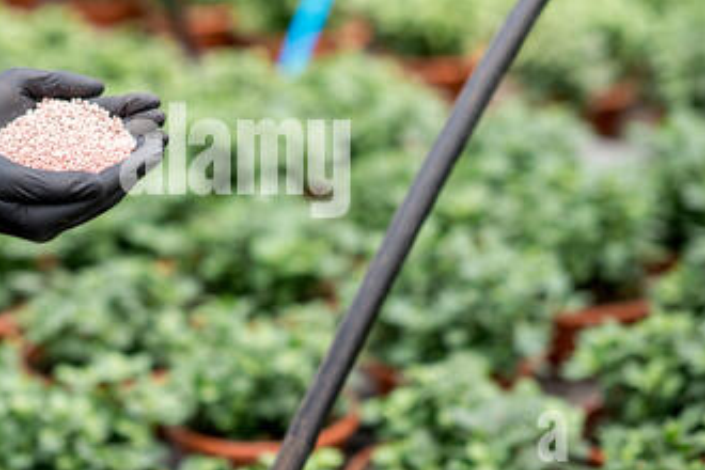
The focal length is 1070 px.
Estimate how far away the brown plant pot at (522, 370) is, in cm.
316.2
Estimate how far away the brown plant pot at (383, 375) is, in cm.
319.3
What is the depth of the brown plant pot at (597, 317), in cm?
333.8
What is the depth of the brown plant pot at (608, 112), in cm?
508.6
